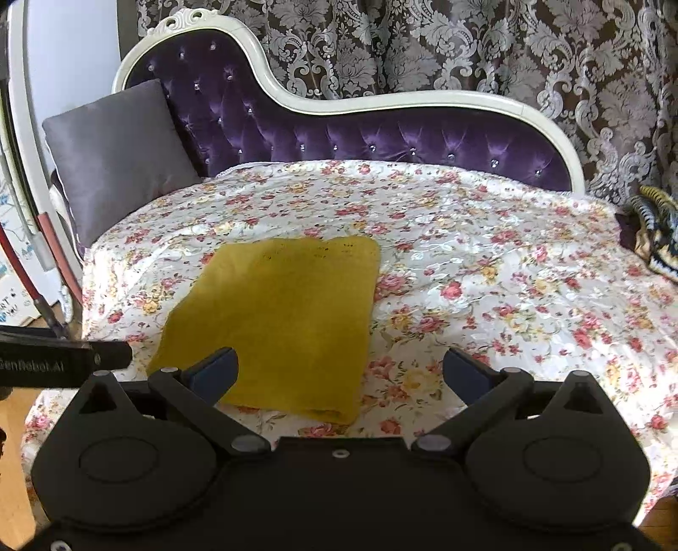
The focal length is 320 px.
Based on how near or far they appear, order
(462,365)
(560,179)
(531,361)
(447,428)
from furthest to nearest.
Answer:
(560,179), (531,361), (462,365), (447,428)

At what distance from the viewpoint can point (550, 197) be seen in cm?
51.8

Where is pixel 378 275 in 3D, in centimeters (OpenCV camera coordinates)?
(3.6, -0.2, 32.0)

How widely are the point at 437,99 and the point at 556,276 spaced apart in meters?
0.464

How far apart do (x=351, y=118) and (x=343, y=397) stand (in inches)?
25.39

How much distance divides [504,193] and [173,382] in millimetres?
617

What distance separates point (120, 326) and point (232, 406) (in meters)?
0.203

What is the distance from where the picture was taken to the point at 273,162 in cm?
75.9

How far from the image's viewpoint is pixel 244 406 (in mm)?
223

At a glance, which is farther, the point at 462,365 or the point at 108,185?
the point at 108,185

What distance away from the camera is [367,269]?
0.322 m

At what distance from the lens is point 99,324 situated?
31.1 cm

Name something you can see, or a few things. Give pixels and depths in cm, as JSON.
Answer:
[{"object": "yellow cloth", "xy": [279, 321], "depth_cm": 29.0}, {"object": "purple tufted backrest", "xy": [360, 140], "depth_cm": 67.5}, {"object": "grey cushion", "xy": [114, 156], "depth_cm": 53.7}, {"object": "floral bedspread", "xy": [487, 271], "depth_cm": 32.7}]

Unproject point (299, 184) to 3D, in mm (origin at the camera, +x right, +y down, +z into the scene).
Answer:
(-85, -186, 605)

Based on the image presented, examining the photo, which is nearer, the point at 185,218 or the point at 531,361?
the point at 531,361

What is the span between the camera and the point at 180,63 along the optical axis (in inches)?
25.36

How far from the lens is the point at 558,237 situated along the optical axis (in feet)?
1.343

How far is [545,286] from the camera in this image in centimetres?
32.0
